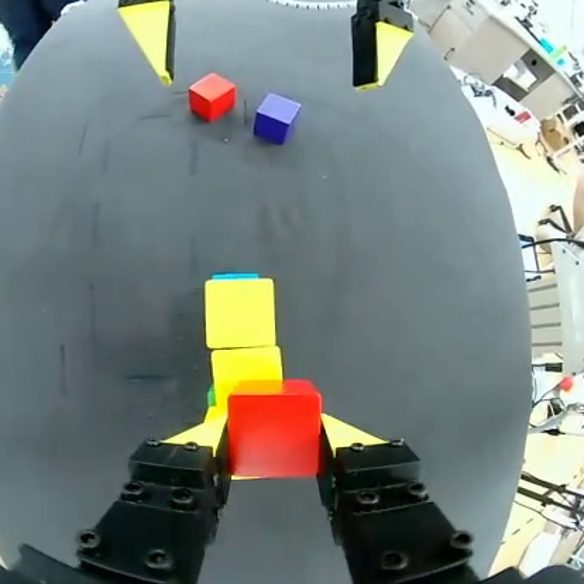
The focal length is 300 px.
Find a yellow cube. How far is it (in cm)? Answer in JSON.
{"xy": [239, 305], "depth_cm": 13.1}
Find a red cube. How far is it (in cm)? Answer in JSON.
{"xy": [210, 95], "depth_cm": 20.7}
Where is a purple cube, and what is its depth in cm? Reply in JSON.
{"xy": [277, 114], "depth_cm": 21.2}
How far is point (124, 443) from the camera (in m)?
0.195
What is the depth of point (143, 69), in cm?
23.3
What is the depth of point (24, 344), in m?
0.188
